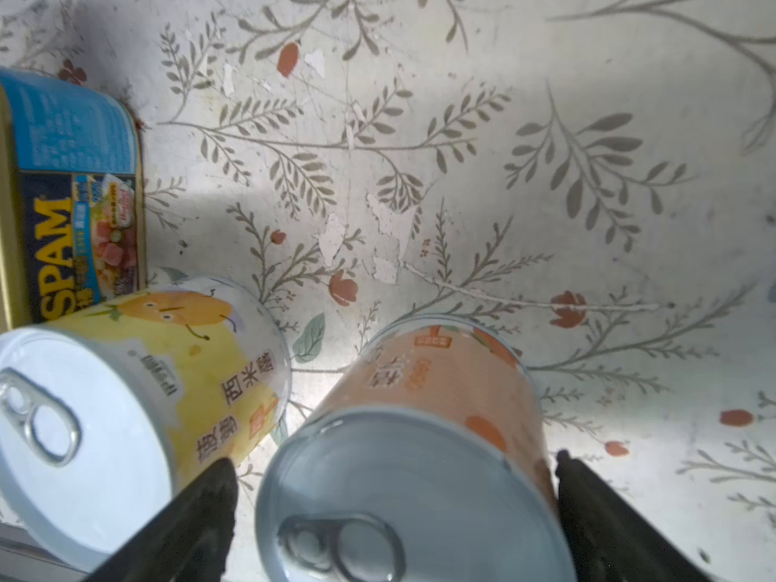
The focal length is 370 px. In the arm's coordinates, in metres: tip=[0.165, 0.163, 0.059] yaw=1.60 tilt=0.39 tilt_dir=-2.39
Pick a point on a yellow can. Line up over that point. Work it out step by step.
Yellow can: pixel (123, 400)
Where the gripper would land: (394, 480)
Offset right in the image ≈ -0.073 m
Offset up in the image ≈ 0.017 m
Image right, in the arm's axes = (cos(yaw), sin(yaw)) = (cos(1.60), sin(1.60)) = (-0.029, 1.000)
Image up, in the arm's axes = (-sin(yaw), cos(yaw)) = (-1.000, -0.029)
Move = offset right · image right + offset up · image up = -0.073 · (-0.029, 1.000) + 0.017 · (-1.000, -0.029) = (-0.015, -0.073) m
New position = tip + move = (0.165, 0.163) + (-0.015, -0.073) = (0.150, 0.090) m
Length of the move = √((-0.015)² + (-0.073)²) = 0.075 m
Already lined up (within 0.02 m)? 0.075 ≥ 0.02, so no
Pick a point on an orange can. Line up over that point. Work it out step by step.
Orange can: pixel (427, 462)
Where the gripper would land: (394, 480)
Offset right in the image ≈ 0.010 m
Offset up in the image ≈ 0.017 m
Image right, in the arm's axes = (cos(yaw), sin(yaw)) = (cos(1.60), sin(1.60)) = (-0.029, 1.000)
Image up, in the arm's axes = (-sin(yaw), cos(yaw)) = (-1.000, -0.029)
Move = offset right · image right + offset up · image up = 0.010 · (-0.029, 1.000) + 0.017 · (-1.000, -0.029) = (-0.017, 0.010) m
New position = tip + move = (0.165, 0.163) + (-0.017, 0.010) = (0.148, 0.173) m
Length of the move = √((-0.017)² + 0.010²) = 0.01972 m
Already lined up (within 0.02 m)? 0.01972 < 0.02, so yes
